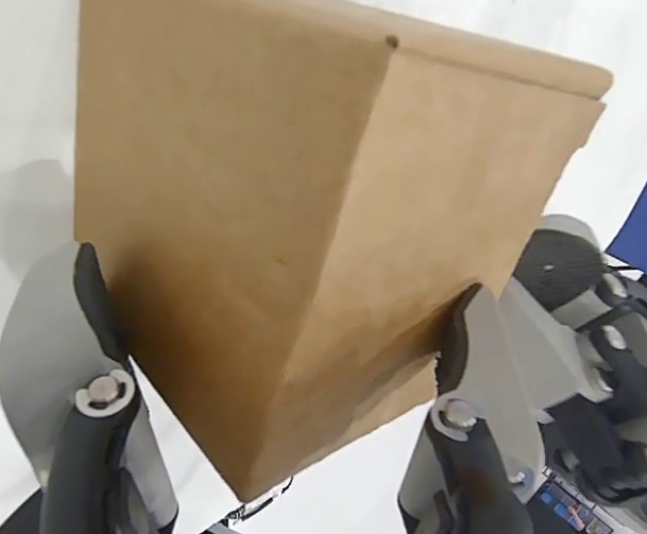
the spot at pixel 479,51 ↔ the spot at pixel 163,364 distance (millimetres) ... 85
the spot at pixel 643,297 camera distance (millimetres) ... 182
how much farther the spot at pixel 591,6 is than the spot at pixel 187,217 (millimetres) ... 165
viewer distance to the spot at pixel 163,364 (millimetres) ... 109
